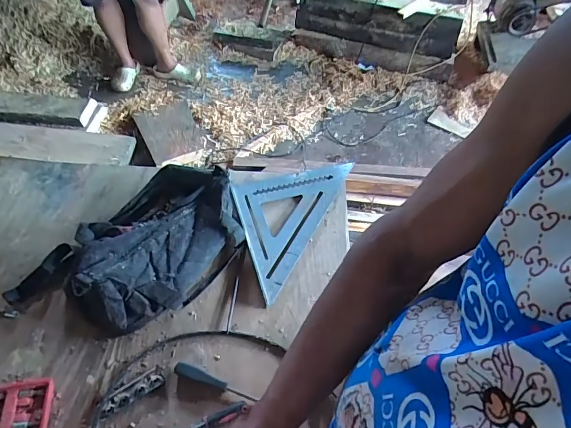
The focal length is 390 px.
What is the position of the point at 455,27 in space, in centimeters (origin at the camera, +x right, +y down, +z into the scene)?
(90.7, -99.5, 209.1)

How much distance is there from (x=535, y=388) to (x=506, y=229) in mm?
90

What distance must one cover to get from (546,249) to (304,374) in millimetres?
280

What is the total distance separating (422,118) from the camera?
2183 millimetres

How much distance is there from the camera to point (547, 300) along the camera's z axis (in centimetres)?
20.8

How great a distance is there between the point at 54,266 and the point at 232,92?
175.4 cm

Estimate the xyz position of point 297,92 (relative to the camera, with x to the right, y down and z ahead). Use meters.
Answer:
(0.073, -0.709, 2.296)

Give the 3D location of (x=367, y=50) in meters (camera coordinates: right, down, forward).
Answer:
(0.473, -0.948, 2.276)

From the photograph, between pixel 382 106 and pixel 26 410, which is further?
pixel 382 106

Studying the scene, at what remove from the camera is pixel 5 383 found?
63.0 centimetres

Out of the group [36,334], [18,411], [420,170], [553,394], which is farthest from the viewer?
[420,170]

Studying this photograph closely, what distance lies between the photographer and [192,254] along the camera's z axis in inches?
29.12

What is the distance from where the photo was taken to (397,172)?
188.6 centimetres

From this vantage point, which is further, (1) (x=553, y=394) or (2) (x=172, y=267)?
(2) (x=172, y=267)

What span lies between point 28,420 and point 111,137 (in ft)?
5.36

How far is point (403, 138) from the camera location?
2.09 meters

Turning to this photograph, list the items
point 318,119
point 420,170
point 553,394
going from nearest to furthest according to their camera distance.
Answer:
point 553,394
point 420,170
point 318,119

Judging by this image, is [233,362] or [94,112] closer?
[233,362]

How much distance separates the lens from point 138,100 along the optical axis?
88.61 inches

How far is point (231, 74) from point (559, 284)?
8.000 ft

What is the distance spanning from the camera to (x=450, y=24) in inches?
81.64

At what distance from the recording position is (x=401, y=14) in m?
2.05

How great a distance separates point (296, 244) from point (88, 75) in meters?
2.29
